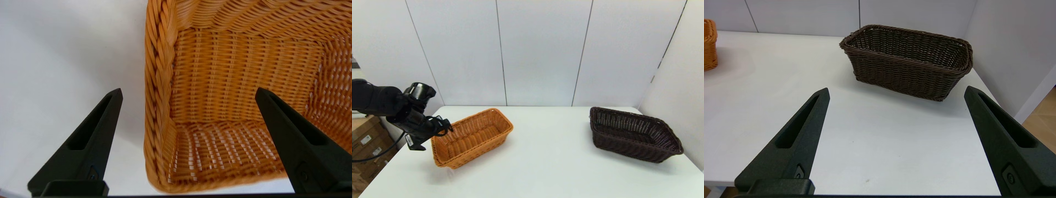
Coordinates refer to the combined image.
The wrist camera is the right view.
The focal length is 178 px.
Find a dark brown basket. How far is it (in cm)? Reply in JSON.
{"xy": [908, 60], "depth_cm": 34.7}
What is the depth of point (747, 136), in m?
0.317
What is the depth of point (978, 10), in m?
0.575
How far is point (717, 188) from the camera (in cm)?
25.8
